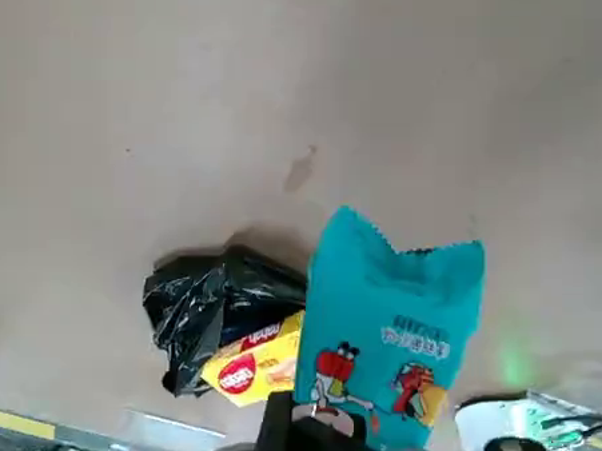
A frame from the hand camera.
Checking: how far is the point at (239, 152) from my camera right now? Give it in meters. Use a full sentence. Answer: Relative to the camera, the point at (239, 152) sits at a depth of 0.562 m.
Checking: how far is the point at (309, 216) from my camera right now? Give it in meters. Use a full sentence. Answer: Relative to the camera, the point at (309, 216) sits at a depth of 0.618 m.
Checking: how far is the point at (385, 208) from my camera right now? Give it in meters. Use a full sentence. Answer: Relative to the camera, the point at (385, 208) sits at a depth of 0.590 m.
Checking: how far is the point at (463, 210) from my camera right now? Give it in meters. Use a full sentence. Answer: Relative to the camera, the point at (463, 210) sits at a depth of 0.571 m.
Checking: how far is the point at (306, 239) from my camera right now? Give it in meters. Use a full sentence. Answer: Relative to the camera, the point at (306, 239) sits at a depth of 0.646 m.
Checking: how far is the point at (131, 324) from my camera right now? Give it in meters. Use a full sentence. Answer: Relative to the camera, the point at (131, 324) sits at a depth of 0.864 m.
